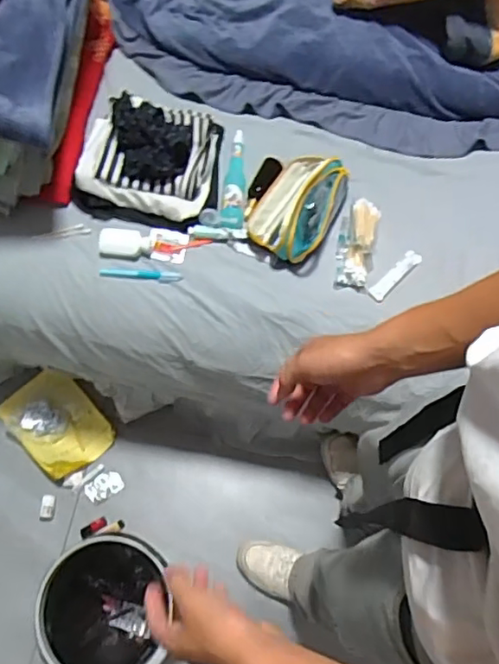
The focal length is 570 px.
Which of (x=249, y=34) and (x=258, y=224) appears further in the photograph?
(x=249, y=34)

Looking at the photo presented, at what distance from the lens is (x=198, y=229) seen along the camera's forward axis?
3.542 feet

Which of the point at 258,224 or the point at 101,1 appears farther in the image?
the point at 101,1

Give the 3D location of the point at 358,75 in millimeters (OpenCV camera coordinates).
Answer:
(231, -546, 1217)

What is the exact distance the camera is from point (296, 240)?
1.047 meters

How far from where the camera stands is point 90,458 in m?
1.386

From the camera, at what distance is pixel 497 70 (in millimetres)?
1214

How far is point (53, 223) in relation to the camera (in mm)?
1125

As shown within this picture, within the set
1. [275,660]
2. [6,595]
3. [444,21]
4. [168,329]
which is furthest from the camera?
[6,595]

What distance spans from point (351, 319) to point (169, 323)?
33.2 centimetres

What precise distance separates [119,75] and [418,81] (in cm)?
64.6

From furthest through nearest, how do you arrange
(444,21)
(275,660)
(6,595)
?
(6,595)
(444,21)
(275,660)

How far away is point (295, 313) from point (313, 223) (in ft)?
0.558

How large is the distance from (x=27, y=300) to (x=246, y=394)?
450 mm

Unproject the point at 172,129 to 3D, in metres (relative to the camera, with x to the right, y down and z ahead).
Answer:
(-0.145, -0.382, 1.076)

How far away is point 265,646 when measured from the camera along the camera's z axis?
459 millimetres

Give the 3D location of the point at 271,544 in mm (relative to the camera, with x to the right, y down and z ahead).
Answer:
(52, 491, 1319)

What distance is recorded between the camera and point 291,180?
3.720 ft

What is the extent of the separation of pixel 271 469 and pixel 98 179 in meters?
0.793

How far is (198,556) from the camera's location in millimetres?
1328

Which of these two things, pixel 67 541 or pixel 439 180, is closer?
pixel 439 180

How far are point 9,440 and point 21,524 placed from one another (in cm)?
20.3

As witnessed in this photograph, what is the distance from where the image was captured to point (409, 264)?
108.8cm
